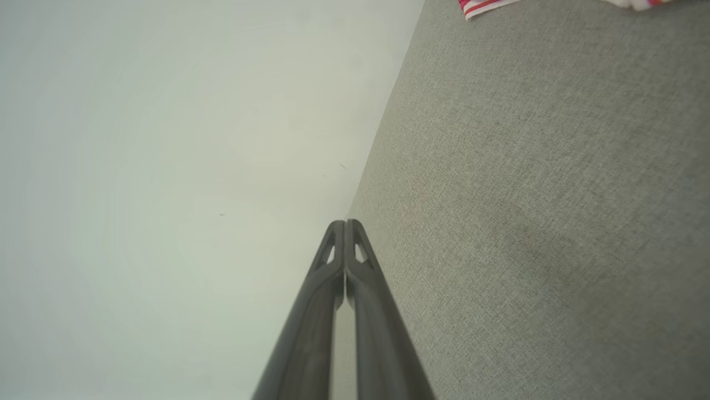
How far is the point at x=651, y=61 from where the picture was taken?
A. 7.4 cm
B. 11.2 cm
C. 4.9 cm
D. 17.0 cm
B
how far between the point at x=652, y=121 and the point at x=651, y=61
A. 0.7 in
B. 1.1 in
B
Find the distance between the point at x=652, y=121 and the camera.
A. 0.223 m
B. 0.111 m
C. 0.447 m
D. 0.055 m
B
